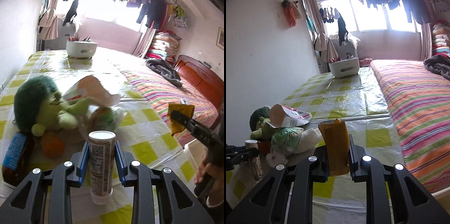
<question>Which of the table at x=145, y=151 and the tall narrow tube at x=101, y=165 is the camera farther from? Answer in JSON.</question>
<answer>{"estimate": "table"}</answer>
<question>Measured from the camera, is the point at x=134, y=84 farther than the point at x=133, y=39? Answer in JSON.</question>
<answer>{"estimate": false}</answer>
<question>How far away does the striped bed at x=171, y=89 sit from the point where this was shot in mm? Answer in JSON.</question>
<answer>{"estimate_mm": 647}</answer>
